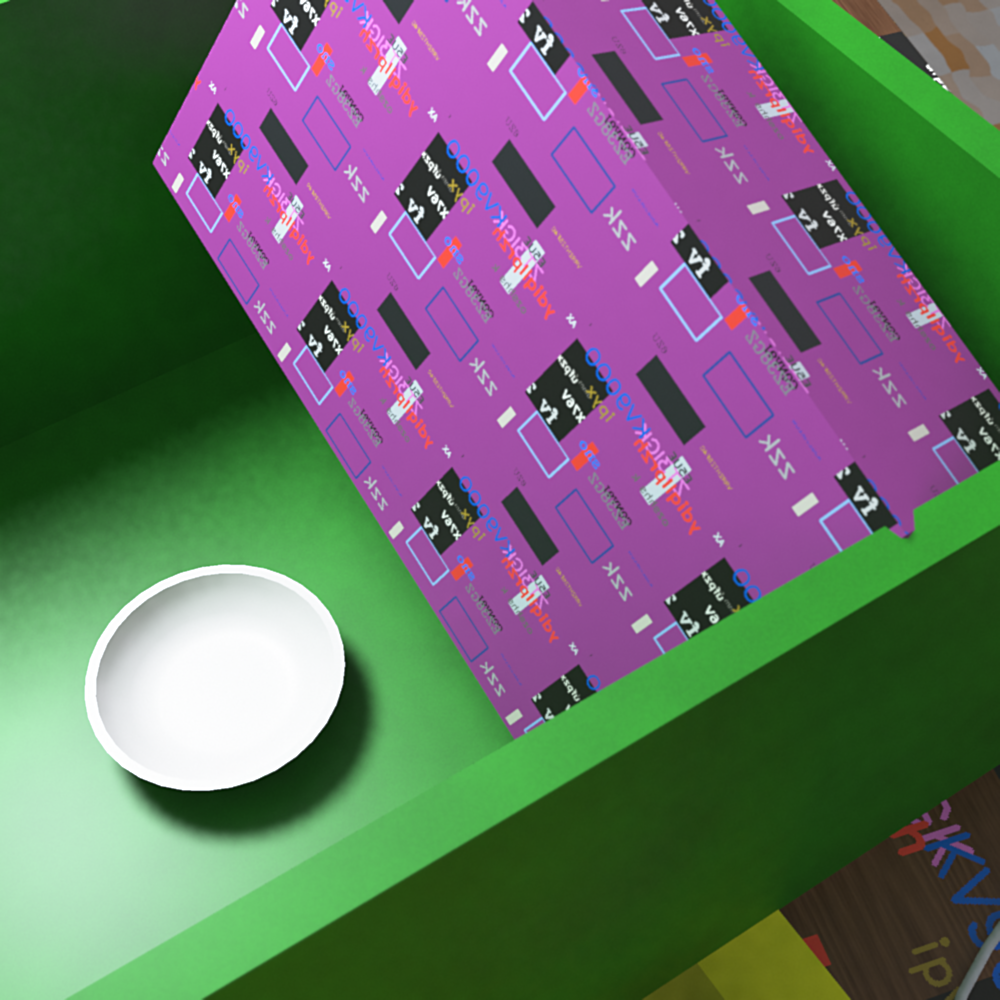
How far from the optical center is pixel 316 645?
47.8 cm

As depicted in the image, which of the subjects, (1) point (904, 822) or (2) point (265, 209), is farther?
(1) point (904, 822)

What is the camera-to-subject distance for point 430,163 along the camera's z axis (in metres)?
0.370

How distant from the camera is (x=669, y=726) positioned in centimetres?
28.7

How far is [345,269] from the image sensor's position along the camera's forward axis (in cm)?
40.4

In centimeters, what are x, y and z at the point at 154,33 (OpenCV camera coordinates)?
(-10.6, -14.3, 45.9)

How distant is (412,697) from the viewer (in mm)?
479

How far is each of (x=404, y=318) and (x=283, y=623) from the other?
13.6 cm

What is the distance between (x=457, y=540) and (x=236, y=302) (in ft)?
0.636

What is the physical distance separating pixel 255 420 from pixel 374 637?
0.105 metres

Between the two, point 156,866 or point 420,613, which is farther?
point 420,613

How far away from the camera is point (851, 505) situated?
31.5 cm

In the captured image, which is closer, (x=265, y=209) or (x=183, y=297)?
(x=265, y=209)

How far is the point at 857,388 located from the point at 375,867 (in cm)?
14.5

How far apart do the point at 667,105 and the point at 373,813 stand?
231mm

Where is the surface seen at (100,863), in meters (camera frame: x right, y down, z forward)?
(-0.119, 0.108, 0.447)

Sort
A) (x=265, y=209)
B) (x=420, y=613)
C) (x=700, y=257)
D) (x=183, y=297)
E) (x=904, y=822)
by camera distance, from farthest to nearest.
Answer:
(x=183, y=297) → (x=420, y=613) → (x=904, y=822) → (x=265, y=209) → (x=700, y=257)

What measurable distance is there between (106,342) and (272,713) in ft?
0.511

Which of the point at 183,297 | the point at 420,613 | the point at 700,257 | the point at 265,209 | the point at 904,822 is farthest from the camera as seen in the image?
the point at 183,297

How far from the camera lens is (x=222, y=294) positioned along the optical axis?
55.1 centimetres

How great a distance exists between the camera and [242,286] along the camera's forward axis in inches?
17.27

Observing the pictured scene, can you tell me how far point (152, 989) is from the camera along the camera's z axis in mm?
256

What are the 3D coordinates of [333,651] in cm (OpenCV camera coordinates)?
(-5.2, 4.7, 46.9)
